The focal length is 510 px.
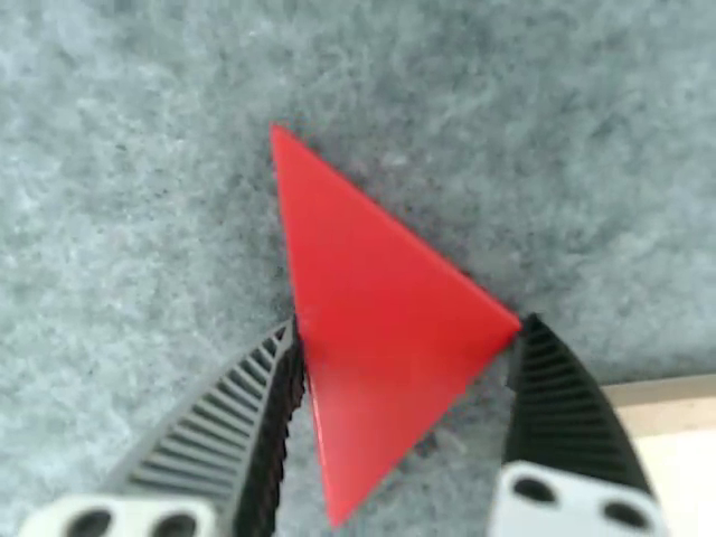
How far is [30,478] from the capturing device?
144 mm

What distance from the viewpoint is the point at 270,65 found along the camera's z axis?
11.4 centimetres

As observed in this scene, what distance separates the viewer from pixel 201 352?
138 millimetres

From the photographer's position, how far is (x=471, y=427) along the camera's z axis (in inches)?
5.46

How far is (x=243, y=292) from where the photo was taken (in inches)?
5.22

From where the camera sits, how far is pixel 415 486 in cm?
14.4

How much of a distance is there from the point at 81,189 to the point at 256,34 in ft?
0.182

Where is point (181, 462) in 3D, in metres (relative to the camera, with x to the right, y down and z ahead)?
(-0.026, 0.031, 0.080)

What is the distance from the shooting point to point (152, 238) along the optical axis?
12.6 cm

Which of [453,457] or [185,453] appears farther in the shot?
[453,457]

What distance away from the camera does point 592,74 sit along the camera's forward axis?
0.117m

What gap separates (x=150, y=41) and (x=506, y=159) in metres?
0.085

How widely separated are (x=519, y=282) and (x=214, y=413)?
84 mm

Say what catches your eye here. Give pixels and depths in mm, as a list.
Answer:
- red triangle [379,324]: 115 mm

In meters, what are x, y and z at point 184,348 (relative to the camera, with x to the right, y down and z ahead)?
(-0.044, 0.023, 0.137)

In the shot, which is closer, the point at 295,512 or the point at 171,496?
the point at 171,496

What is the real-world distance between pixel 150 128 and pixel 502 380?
0.107m
